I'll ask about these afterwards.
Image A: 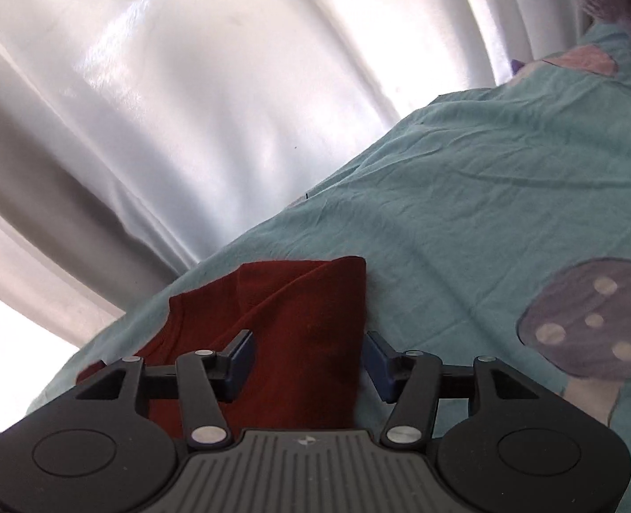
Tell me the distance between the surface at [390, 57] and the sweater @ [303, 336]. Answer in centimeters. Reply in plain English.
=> The 3D distance between the surface at [390, 57] and the sweater @ [303, 336] comes to 33.5 centimeters.
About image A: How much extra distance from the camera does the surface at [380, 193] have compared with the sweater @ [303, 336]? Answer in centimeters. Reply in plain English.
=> Depth-wise, the surface at [380, 193] exceeds the sweater @ [303, 336] by 6.6 centimeters.
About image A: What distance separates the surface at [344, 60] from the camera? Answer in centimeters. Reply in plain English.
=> By my estimate, the surface at [344, 60] is 33.6 centimeters from the camera.
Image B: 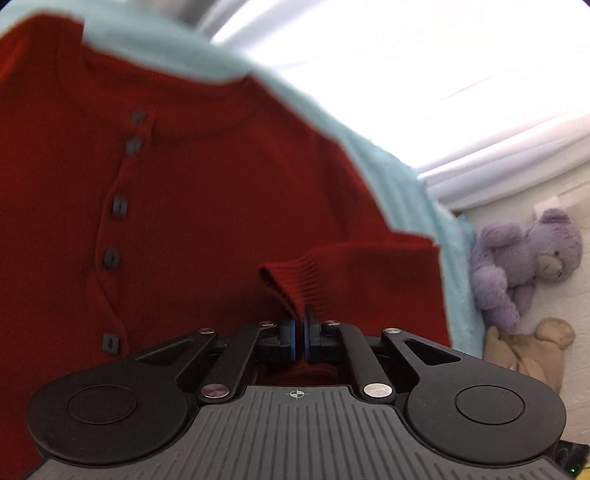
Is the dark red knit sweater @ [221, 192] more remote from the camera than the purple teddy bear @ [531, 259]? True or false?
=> false
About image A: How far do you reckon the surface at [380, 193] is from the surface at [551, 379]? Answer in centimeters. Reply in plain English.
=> The distance separating the surface at [380, 193] and the surface at [551, 379] is roughly 18.3 centimeters.
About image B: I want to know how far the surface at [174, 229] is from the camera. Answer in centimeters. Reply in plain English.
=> The surface at [174, 229] has a depth from the camera of 14.6 centimeters.
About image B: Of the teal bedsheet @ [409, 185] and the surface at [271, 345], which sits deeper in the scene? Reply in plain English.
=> Between the teal bedsheet @ [409, 185] and the surface at [271, 345], the greater distance from the camera belongs to the teal bedsheet @ [409, 185].
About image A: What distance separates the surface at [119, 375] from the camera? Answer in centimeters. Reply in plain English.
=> In camera coordinates, the surface at [119, 375] has a depth of 7.6 centimeters.
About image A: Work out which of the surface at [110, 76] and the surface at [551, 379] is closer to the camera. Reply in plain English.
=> Looking at the surface at [110, 76] and the surface at [551, 379], what sits nearer the lens is the surface at [551, 379].
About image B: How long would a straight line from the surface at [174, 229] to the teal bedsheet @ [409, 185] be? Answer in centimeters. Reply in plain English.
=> The straight-line distance between the surface at [174, 229] and the teal bedsheet @ [409, 185] is 36.8 centimeters.
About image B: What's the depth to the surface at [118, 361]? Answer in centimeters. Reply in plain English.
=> The z-distance from the camera to the surface at [118, 361] is 6.5 centimeters.
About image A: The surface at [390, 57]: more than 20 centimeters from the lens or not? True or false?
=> true
